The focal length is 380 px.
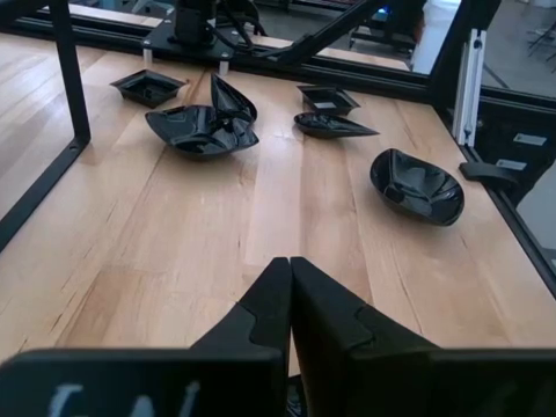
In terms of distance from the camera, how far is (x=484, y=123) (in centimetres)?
57.5

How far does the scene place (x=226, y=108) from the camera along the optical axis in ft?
1.367

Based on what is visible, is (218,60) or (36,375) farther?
(218,60)

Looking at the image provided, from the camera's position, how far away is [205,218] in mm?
299

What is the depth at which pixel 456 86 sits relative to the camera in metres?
0.537

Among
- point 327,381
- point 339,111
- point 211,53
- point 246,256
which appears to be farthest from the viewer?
point 211,53

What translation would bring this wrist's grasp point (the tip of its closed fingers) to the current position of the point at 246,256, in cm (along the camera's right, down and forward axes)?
(-2.8, 1.5, 16.6)

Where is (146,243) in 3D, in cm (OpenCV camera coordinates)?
(-9.6, 2.6, 26.7)

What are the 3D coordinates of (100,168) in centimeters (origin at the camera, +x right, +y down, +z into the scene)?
(-15.7, -3.5, 32.2)

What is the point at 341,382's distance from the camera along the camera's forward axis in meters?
0.062

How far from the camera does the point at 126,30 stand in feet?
1.821

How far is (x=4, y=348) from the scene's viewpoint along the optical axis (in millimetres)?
193

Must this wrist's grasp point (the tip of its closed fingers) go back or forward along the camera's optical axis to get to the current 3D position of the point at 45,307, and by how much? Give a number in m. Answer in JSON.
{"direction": "forward", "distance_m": 0.105}

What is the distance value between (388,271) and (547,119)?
458 mm

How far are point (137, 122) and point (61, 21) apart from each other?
0.128m

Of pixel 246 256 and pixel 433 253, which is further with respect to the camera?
pixel 433 253

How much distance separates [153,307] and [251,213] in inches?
4.54

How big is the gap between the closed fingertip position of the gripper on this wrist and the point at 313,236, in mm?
197

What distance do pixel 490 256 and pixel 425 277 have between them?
7.6 centimetres

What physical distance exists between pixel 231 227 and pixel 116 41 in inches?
15.51

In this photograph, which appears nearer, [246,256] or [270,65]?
[246,256]

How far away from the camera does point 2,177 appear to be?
29.1cm

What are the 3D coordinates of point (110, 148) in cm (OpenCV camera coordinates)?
(-15.9, -5.7, 34.7)

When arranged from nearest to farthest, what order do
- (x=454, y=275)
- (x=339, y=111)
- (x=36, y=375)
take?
(x=36, y=375)
(x=454, y=275)
(x=339, y=111)

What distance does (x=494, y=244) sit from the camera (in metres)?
0.340

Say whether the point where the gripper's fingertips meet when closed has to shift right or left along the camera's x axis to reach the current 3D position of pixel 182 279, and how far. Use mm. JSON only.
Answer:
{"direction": "left", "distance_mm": 69}

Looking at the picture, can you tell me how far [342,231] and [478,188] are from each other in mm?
189
